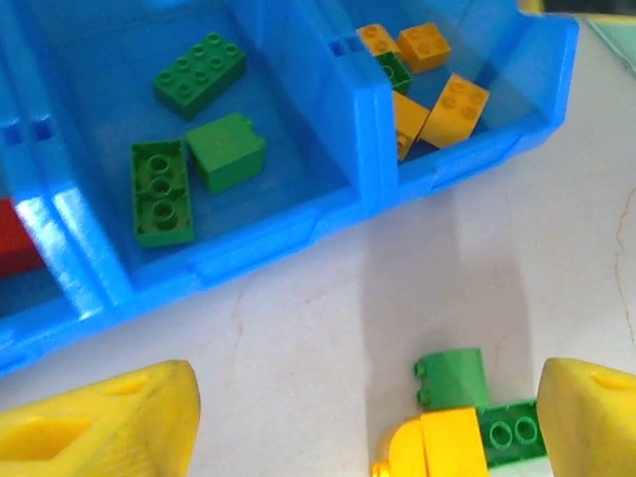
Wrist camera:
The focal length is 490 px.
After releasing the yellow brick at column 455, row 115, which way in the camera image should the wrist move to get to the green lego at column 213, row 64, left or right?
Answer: left
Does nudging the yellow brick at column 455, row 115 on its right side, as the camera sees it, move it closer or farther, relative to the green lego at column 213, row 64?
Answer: closer
